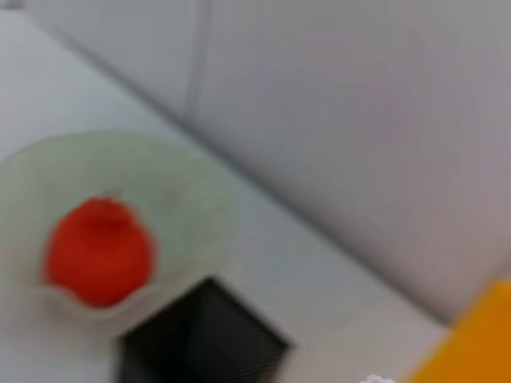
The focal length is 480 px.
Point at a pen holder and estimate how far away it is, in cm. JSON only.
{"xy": [204, 344], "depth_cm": 33.3}
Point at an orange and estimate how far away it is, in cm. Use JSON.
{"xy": [98, 251], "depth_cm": 38.2}
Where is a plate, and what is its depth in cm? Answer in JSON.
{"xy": [184, 200], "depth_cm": 49.2}
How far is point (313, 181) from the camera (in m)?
0.55
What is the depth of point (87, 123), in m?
0.58
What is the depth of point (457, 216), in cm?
45.5
